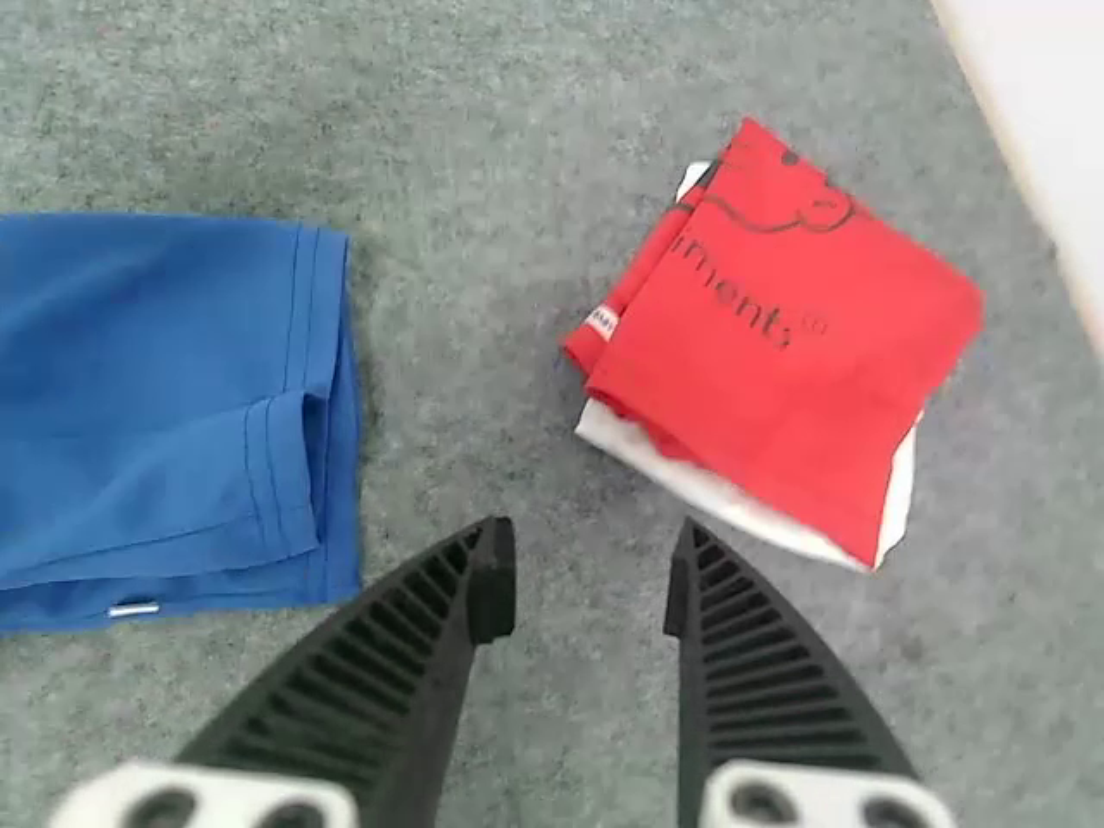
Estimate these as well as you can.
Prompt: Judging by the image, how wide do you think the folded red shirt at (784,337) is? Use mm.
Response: 145 millimeters wide.

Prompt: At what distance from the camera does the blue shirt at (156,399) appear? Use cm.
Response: Roughly 27.5 centimeters from the viewpoint.

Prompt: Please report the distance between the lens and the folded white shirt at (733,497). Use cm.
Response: The depth is 34.3 centimeters.

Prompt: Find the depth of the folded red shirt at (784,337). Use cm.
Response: Roughly 35.6 centimeters from the viewpoint.

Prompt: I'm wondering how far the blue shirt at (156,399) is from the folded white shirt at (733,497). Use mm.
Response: 232 millimeters

